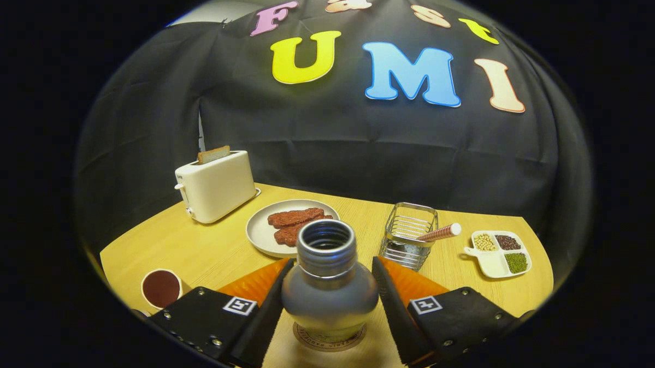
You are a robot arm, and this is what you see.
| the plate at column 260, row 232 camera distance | 35.2 centimeters |
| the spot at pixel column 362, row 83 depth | 50.1 centimeters |
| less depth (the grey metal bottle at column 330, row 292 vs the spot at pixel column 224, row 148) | the grey metal bottle at column 330, row 292 |
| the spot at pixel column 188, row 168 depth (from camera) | 36.6 centimeters |
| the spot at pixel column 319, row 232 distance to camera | 9.8 centimeters |
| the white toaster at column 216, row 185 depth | 42.4 centimeters |
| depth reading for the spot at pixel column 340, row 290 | 8.3 centimeters |
